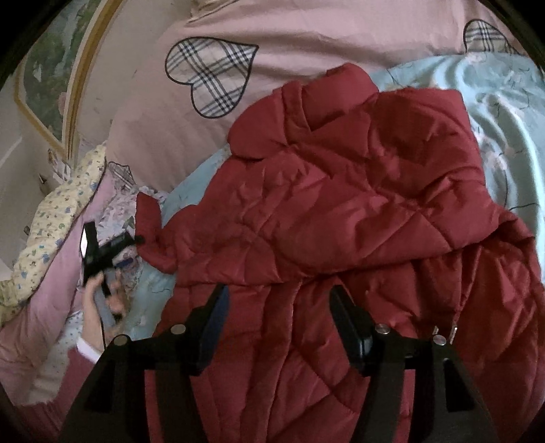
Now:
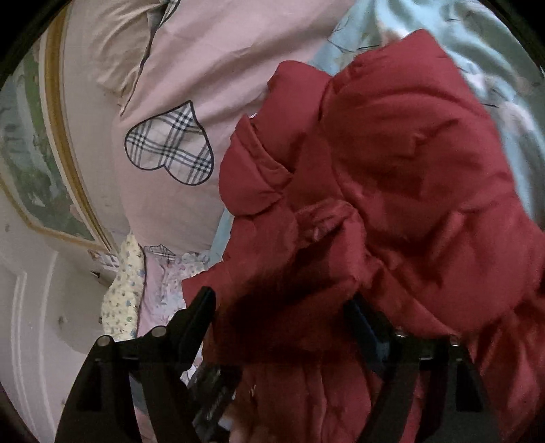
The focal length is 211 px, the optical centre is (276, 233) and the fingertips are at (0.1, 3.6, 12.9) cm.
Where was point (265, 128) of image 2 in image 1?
[313, 95]
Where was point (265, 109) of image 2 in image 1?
[321, 83]
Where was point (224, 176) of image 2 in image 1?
[248, 118]
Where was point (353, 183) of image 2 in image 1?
[380, 147]
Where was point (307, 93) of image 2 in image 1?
[359, 90]
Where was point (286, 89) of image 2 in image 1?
[347, 79]
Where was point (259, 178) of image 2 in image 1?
[281, 130]
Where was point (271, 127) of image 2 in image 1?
[319, 97]
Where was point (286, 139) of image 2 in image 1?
[325, 110]
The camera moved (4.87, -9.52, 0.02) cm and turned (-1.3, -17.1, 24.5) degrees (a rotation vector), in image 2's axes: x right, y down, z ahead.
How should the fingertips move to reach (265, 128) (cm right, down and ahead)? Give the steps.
In image 1: (313, 95)
Lens distortion: too large to triangulate
Depth by eye ~ 23.1 cm
Right of the camera ~ -1.3 cm
Down from the camera ~ -12.6 cm
From the fingertips = (right, down, depth) - fingertips = (-1.3, -12.6, 23.1) - (0.1, 3.6, 12.9) = (-1.4, -16.2, 10.2) cm
Between the fingers? no
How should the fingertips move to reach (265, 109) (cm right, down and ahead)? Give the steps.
In image 1: (321, 83)
Lens distortion: too large to triangulate
Depth by eye ~ 21.9 cm
Right of the camera ~ -1.3 cm
Down from the camera ~ -14.8 cm
From the fingertips = (right, down, depth) - fingertips = (-1.3, -14.8, 21.9) - (0.1, 3.6, 12.9) = (-1.4, -18.4, 9.0) cm
Between the fingers? no
